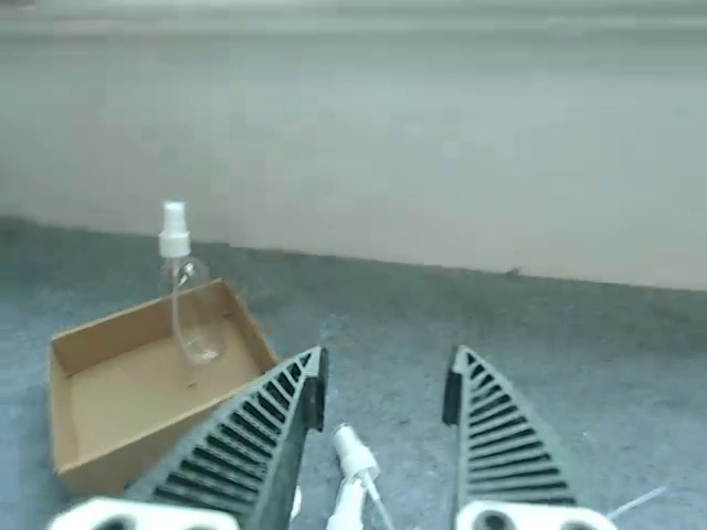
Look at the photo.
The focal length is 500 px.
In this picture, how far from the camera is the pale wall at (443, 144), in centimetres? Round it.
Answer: Roughly 47 centimetres.
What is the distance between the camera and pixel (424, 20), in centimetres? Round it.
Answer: Estimated at 41 centimetres.
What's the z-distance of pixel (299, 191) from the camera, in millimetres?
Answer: 543 millimetres.
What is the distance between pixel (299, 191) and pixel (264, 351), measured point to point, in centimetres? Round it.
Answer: roughly 21 centimetres
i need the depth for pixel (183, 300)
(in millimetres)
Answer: Maybe 408 millimetres.
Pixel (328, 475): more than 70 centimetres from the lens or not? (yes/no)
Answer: no
